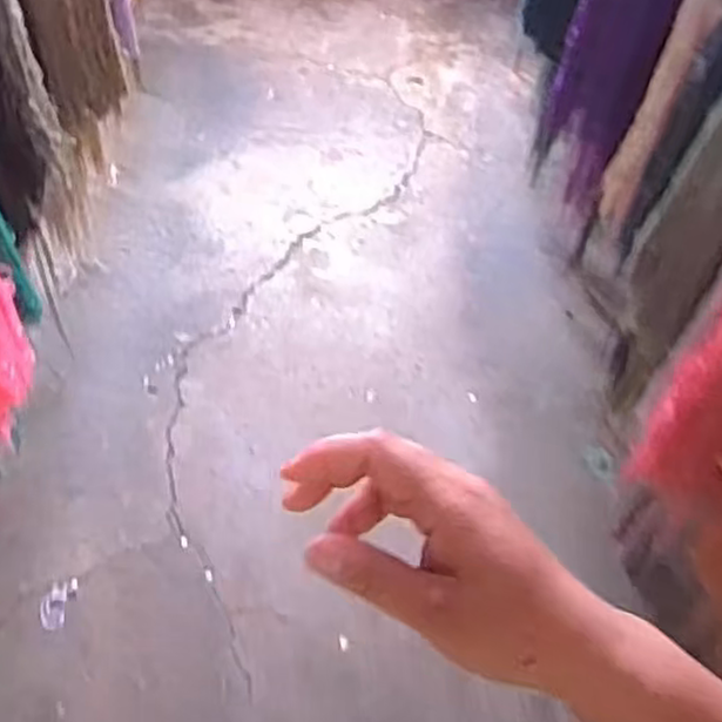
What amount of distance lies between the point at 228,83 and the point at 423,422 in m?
1.35

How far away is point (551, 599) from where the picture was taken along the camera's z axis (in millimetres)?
347

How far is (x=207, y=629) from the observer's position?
152.0 cm

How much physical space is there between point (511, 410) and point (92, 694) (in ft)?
3.59

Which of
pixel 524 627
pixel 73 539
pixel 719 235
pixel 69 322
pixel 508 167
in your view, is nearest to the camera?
pixel 524 627

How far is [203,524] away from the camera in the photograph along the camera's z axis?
165.1 cm

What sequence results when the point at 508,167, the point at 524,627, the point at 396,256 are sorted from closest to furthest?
the point at 524,627 < the point at 396,256 < the point at 508,167

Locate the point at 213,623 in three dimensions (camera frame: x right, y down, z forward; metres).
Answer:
(-0.270, 0.477, 1.532)

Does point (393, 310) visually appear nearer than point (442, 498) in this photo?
No

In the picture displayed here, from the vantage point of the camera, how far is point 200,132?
2.45 metres

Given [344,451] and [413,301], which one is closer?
[344,451]

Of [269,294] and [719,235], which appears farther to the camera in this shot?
[269,294]

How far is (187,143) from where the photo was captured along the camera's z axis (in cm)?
241.3

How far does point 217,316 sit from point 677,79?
1.14 m

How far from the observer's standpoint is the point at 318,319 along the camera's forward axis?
204.9cm

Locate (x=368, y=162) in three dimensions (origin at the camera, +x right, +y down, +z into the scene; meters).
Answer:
(0.020, -0.589, 2.484)

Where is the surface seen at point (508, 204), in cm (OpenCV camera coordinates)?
(41.3, -43.9, 237.0)

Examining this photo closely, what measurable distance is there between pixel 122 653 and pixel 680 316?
107.8cm

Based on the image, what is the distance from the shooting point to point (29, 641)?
1.49 m

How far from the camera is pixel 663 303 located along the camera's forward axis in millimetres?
1244

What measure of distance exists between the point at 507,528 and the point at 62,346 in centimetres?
162.3

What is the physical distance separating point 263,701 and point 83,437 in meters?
0.68

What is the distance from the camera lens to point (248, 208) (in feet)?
7.51
